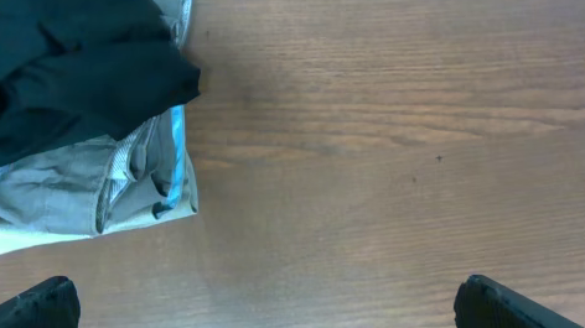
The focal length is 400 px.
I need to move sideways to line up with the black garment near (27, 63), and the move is 16 cm to the left.
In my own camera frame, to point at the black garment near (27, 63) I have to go up.
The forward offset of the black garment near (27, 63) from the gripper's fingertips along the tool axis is 19 cm.
